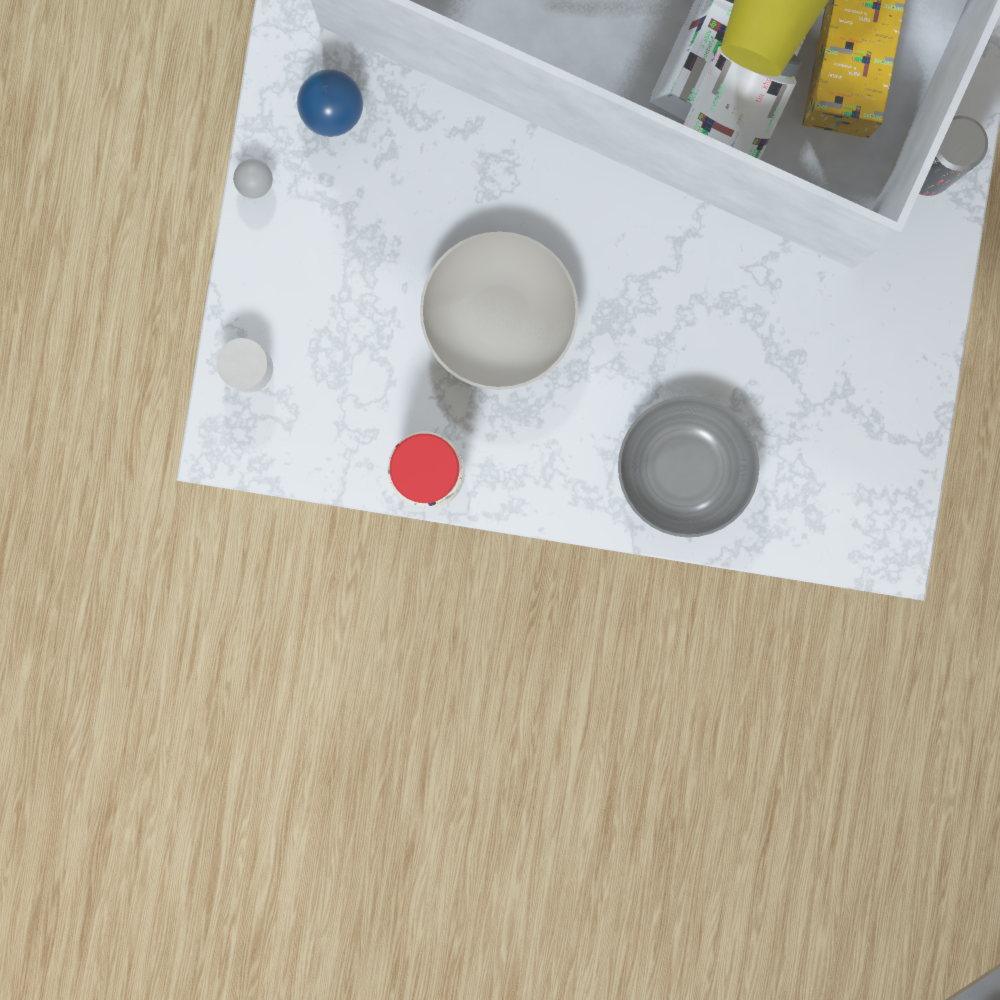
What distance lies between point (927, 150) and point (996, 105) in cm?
25.6

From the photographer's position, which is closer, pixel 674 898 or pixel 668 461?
pixel 668 461

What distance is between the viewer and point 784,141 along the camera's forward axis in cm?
181.9

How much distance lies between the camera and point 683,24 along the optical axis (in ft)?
5.878

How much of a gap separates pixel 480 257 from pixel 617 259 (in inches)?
5.56

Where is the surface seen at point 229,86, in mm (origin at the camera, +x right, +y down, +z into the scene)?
(-417, -638, 2743)

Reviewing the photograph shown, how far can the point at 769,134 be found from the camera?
1.711 metres

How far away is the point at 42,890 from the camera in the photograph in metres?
2.720

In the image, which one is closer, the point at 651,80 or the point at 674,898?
the point at 651,80

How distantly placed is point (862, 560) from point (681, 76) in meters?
0.519

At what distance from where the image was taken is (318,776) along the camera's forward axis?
8.934 feet

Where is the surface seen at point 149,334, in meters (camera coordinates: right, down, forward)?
(-0.539, -0.255, 2.736)

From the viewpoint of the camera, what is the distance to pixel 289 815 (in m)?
2.722

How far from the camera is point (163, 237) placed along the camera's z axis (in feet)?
8.984

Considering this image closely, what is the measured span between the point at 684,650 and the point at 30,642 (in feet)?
3.292

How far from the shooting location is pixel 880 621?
2728mm

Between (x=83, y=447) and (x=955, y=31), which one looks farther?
(x=83, y=447)
